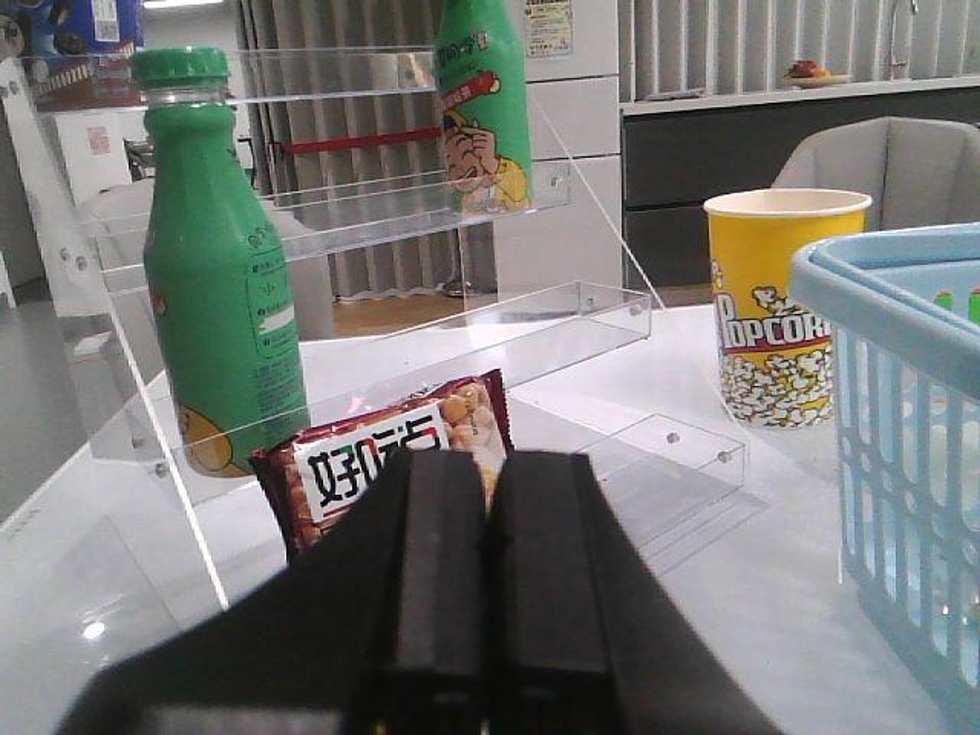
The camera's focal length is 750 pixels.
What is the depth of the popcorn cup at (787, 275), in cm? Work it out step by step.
Actual span ≈ 19.7 cm
Edges: (787, 189), (787, 426)
Span in pixels = 426 - 189 = 237 px
Depth = focal length * actual span / span in pixels = 750 * 19.7 / 237 = 62.3 cm
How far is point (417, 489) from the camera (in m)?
0.102
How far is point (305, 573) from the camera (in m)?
0.080
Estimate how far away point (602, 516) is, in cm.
9.7
